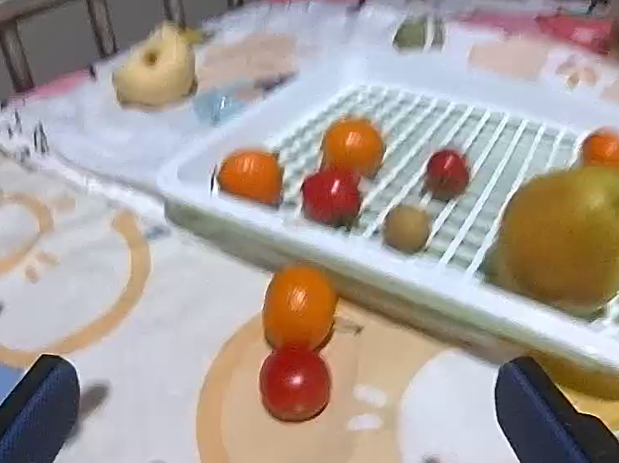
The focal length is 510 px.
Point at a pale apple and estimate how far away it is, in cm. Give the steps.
Position in the image: (155, 73)
Edge pixels: (123, 104), (191, 46)
Span in the image = √((191 - 123)² + (104 - 46)²) = 89 px
Real span ≈ 8.7 cm
Distance from the camera = focal length · real span / span in the image = 510 · 8.7 / 89 = 49.9 cm
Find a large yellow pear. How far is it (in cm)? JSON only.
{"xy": [573, 246], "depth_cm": 18.3}
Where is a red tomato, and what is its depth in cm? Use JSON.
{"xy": [296, 382], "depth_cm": 19.9}
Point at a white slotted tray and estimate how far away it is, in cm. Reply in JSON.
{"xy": [205, 200], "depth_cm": 28.2}
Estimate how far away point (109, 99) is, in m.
0.504
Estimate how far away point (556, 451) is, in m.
0.079
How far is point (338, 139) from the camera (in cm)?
31.8
